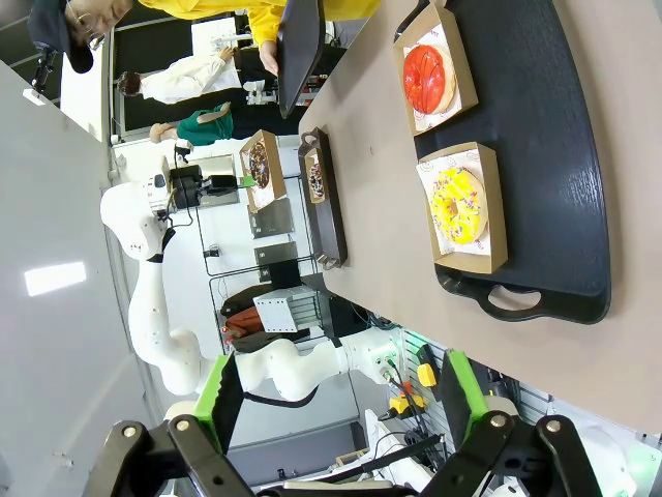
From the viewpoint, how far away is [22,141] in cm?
196.5

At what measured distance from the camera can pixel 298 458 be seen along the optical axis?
4423mm

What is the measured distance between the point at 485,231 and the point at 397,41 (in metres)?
0.297

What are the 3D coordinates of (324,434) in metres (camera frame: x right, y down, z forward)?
(-0.096, 2.282, 4.500)

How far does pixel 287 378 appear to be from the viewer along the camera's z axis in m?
1.060

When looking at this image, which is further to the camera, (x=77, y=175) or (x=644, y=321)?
(x=77, y=175)

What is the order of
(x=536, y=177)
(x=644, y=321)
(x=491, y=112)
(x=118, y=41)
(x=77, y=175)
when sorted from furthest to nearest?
(x=118, y=41)
(x=77, y=175)
(x=491, y=112)
(x=536, y=177)
(x=644, y=321)

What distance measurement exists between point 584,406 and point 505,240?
8.13 inches

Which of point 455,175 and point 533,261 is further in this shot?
point 455,175

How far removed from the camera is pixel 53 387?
6.424 ft

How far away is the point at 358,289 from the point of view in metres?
0.960

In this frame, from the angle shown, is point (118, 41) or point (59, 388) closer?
point (59, 388)

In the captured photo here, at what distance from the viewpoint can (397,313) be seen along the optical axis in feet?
2.465

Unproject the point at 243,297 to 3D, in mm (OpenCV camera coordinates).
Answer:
(-989, 450, 4131)

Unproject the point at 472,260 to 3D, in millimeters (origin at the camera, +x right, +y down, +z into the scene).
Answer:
(169, 3, 432)

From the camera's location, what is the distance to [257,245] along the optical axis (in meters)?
4.422

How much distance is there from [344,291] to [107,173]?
412.4cm

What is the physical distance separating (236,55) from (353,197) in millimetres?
1918

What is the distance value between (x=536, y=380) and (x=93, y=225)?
4049mm

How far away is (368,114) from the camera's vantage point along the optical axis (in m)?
0.699

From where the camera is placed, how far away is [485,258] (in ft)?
1.336

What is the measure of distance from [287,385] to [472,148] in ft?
2.890

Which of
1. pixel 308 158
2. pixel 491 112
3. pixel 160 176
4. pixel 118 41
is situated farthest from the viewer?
pixel 118 41
